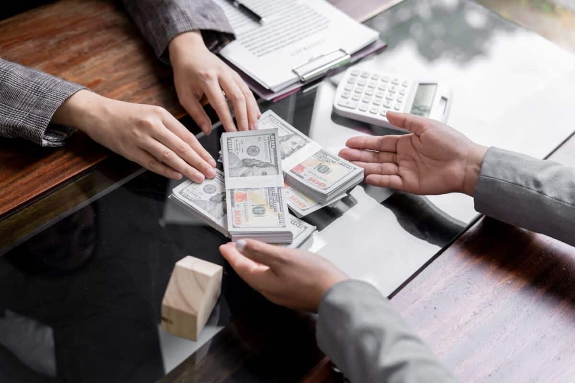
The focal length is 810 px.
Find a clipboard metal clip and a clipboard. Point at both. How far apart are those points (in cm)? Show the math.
Clipboard metal clip: pixel (321, 65), depth ≈ 111.8 cm
Clipboard: pixel (312, 70), depth ≈ 111.1 cm
Gap in the image plane ≈ 1.5 cm
Depth gap = 111.8 - 111.1 = 0.7 cm
Straight-line distance = √(gap in the image plane² + depth gap²) = √(1.5² + 0.7²) = 1.7 cm
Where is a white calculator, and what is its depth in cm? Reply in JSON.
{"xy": [390, 97], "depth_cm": 108.1}
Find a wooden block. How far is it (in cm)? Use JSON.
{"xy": [190, 297], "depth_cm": 83.6}
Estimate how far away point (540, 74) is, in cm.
116.0
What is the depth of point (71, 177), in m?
0.97
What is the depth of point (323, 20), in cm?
119.3
